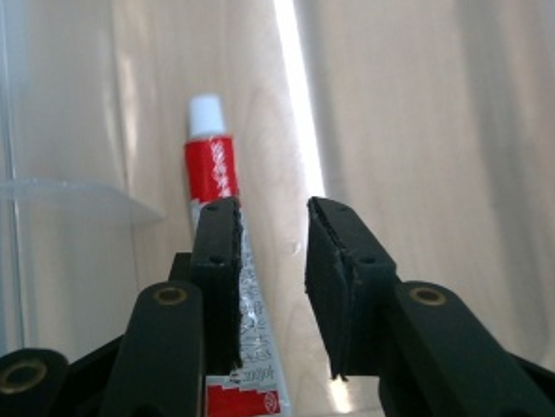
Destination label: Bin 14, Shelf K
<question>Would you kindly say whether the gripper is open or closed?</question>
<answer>Open</answer>
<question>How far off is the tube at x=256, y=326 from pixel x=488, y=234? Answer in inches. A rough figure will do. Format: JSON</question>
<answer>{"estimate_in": 4}</answer>
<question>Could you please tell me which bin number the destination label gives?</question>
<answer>The destination label gives bin number 14.</answer>
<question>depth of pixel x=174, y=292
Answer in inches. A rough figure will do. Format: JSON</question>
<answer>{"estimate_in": 3}</answer>
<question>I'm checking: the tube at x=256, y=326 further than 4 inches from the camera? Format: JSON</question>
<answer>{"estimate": true}</answer>
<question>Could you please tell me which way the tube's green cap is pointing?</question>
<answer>The cap is white, not green.</answer>
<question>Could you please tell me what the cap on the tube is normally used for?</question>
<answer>Sealing the tube closed</answer>
